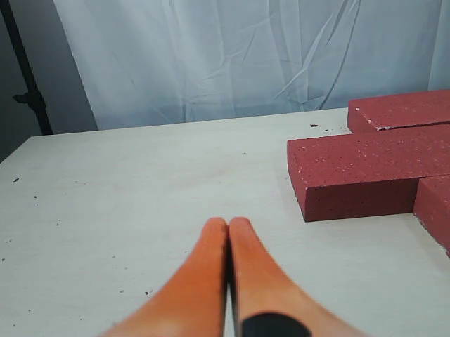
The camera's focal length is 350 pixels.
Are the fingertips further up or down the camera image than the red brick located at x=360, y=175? down
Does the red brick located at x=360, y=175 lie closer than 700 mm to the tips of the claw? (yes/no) yes
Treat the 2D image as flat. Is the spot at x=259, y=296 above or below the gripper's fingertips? below
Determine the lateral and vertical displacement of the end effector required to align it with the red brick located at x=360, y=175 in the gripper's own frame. right 154 mm / down 91 mm
